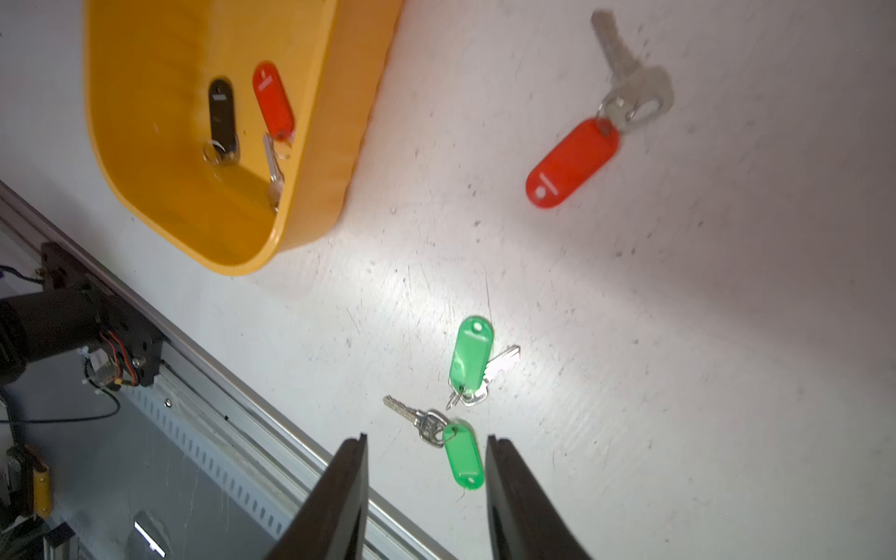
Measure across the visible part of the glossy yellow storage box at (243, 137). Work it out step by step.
Real size ~ 17.3 cm
Endpoints: (90, 137), (362, 137)
Size in pixels = 362 - 90 = 272 px
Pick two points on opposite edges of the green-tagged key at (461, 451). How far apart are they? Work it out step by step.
Real size ~ 4.9 cm
Endpoints: (454, 424), (472, 489)
Size in pixels = sqrt((472 - 454)**2 + (489 - 424)**2) = 67 px
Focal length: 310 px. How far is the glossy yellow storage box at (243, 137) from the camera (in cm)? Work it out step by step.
Distance from the camera = focal length * real size / size in pixels = 310 * 17.3 / 272 = 19.7 cm
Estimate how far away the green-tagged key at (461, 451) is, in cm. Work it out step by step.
Distance from the camera = focal length * real size / size in pixels = 310 * 4.9 / 67 = 22.7 cm
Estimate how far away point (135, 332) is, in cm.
32.8
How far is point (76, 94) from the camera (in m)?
0.300
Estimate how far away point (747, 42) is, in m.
0.132
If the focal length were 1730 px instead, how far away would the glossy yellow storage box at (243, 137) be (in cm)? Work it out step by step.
Distance from the camera = focal length * real size / size in pixels = 1730 * 17.3 / 272 = 110.0 cm
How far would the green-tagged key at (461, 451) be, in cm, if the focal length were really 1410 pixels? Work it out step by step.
Distance from the camera = focal length * real size / size in pixels = 1410 * 4.9 / 67 = 103.1 cm
